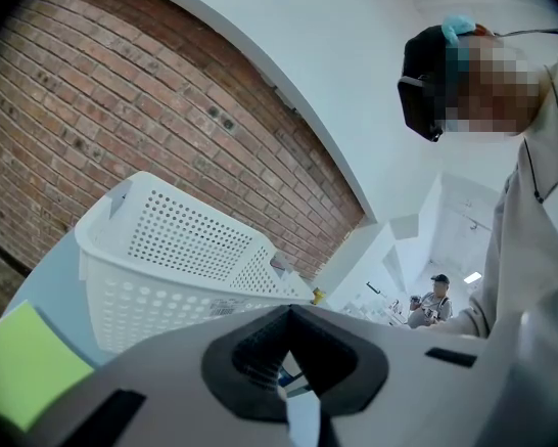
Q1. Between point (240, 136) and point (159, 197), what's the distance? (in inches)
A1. 15.5 inches

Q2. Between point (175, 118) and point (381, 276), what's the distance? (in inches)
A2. 113.0 inches

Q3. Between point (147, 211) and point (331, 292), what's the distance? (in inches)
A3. 43.9 inches

